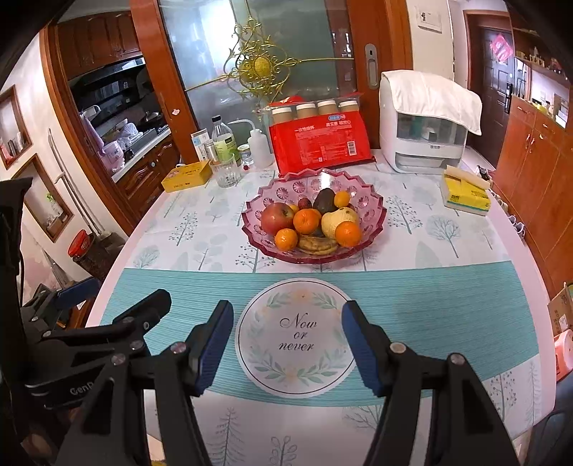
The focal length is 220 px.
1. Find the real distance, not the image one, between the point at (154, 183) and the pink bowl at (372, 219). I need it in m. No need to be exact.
Approximately 1.71 m.
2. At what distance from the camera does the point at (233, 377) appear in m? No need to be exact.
It's roughly 0.29 m from the lens.
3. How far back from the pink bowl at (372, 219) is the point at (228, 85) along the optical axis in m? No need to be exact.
Just about 0.20 m.
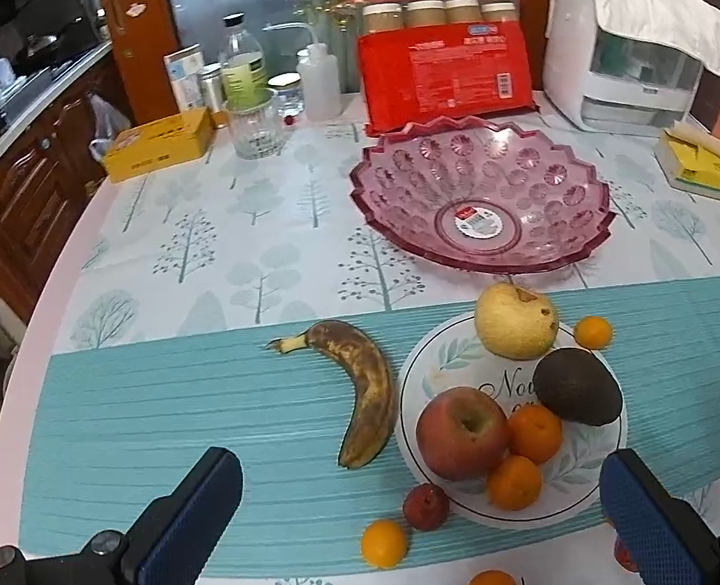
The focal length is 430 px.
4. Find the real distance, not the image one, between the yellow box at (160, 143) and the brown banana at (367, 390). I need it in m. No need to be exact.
Approximately 0.54 m.
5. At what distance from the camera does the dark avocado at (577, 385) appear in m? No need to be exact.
It's roughly 0.29 m from the lens.
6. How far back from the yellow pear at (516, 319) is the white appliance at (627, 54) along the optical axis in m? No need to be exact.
Just about 0.17 m.
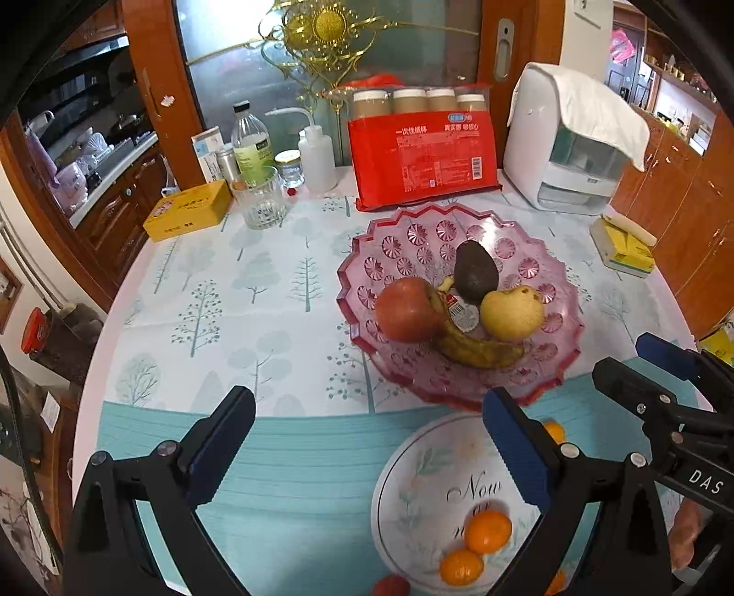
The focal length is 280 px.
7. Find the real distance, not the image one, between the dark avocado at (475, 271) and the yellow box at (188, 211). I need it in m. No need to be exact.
Approximately 0.50 m.
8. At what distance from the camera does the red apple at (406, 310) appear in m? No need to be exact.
It's roughly 0.25 m from the lens.
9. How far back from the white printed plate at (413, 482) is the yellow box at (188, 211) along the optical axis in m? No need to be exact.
Just about 0.20 m.
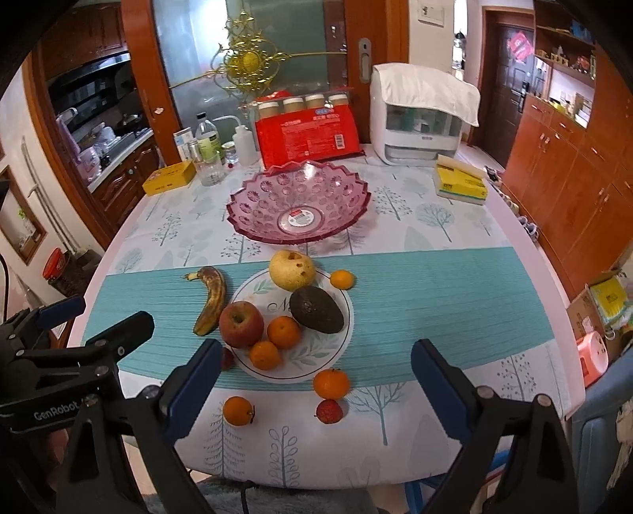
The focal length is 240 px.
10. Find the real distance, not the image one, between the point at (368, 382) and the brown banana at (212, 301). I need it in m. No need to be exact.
Approximately 0.26 m.
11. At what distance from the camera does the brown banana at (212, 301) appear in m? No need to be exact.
It's roughly 0.35 m from the lens.
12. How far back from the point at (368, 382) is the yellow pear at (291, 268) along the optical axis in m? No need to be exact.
Just about 0.06 m.
